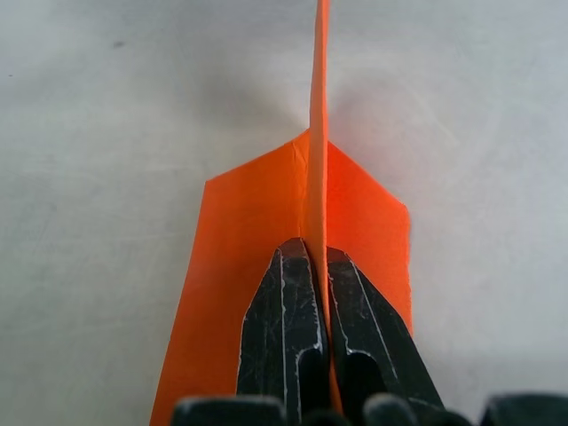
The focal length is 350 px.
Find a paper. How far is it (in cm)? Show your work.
Position in the image: (296, 191)
Endpoints: (202, 204), (407, 252)
Span in pixels = √((407 - 202)² + (252 - 204)²) = 211 px
True span ≈ 7.1 cm
Distance = focal length · true span / span in pixels = 350 · 7.1 / 211 = 11.8 cm
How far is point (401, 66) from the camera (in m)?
0.153
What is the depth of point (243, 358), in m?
0.060
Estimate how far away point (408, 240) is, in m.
0.110
